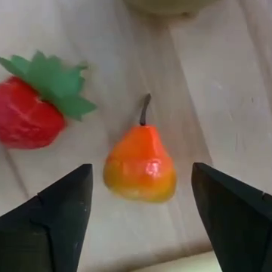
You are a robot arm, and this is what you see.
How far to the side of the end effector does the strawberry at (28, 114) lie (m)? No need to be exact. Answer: The horizontal offset in the image from the tool tip to the strawberry at (28, 114) is 0.05 meters left.
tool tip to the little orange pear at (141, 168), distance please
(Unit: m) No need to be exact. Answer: Measured at the fingertips, my distance to the little orange pear at (141, 168) is 0.02 meters.
